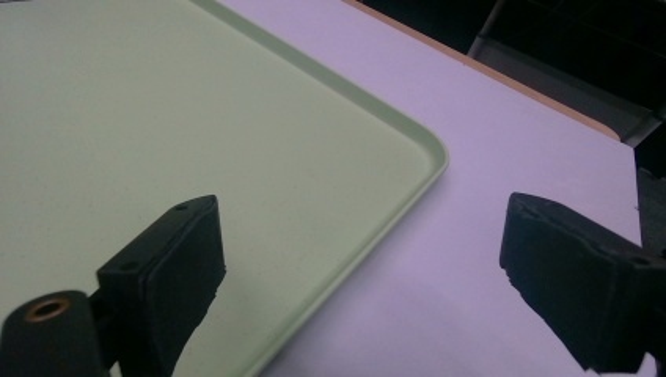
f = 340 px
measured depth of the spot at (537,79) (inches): 60.1
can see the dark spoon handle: No
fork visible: No
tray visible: Yes
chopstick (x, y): Can't see any chopstick
